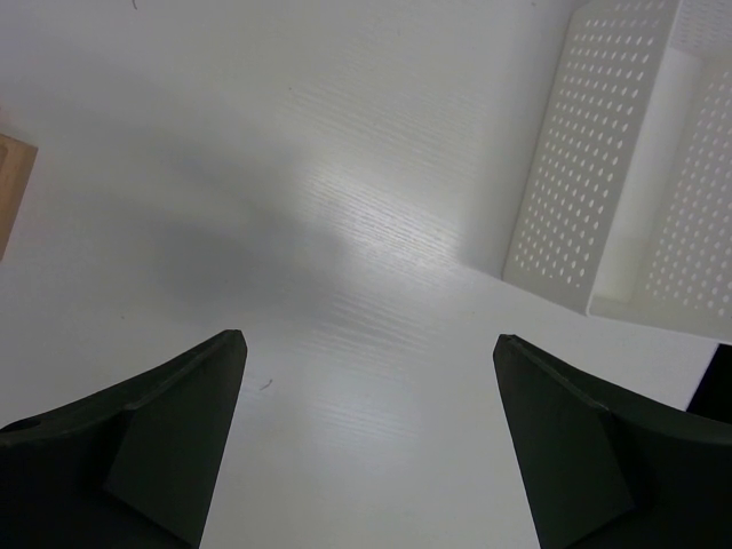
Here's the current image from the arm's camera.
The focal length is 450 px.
the white perforated bin @ x=609, y=143 sideways correction: 13.7 centimetres to the right
gripper advance to level with the white perforated bin @ x=609, y=143: 14.1 centimetres
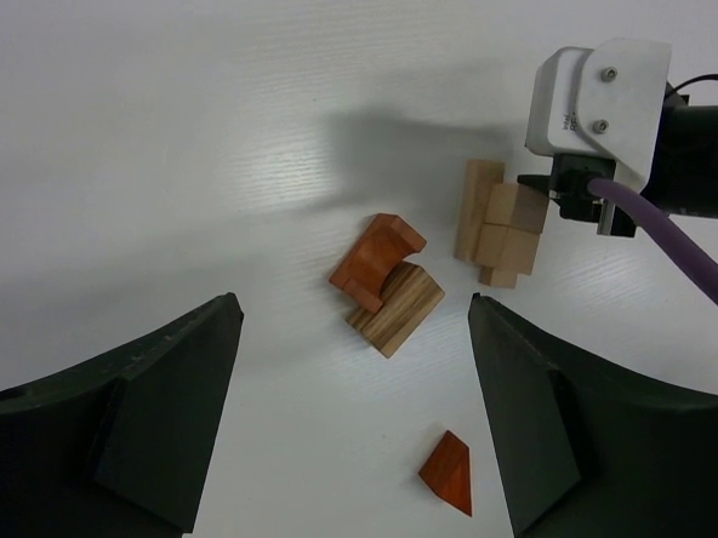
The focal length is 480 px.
the streaked brown wood block @ x=412, y=295 sideways correction: 3.4 centimetres to the right
gripper advance to level with the streaked brown wood block @ x=412, y=295: 9.6 centimetres
